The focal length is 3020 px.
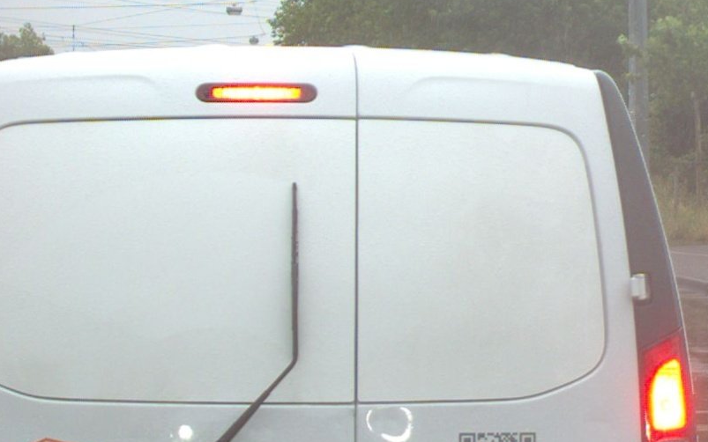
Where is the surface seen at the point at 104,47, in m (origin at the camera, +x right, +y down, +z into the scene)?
(-0.48, -0.33, 5.80)

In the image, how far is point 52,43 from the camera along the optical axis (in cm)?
579

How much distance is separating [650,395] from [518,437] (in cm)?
27

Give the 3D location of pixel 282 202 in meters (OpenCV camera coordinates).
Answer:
(-0.14, -0.03, 5.81)

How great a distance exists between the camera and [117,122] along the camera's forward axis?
5.89 metres

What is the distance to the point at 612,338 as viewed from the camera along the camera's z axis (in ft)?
19.0

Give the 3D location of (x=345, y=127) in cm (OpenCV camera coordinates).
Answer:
(-2, -18, 583)

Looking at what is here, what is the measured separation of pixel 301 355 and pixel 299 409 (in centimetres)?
11

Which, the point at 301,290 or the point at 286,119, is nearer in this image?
the point at 301,290

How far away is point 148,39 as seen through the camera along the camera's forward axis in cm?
583

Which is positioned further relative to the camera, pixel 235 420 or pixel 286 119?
pixel 286 119

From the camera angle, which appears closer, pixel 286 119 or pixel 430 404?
pixel 430 404

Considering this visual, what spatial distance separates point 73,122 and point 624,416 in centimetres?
121

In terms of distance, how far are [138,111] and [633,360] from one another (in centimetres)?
107

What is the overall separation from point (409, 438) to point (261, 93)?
0.72 meters

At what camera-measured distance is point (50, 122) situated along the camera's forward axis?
591 centimetres

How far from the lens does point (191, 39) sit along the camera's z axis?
582 cm

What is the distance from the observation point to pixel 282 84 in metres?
5.88

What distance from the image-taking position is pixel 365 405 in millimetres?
5778

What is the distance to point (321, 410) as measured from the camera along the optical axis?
18.9 feet

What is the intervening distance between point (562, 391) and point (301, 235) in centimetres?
58
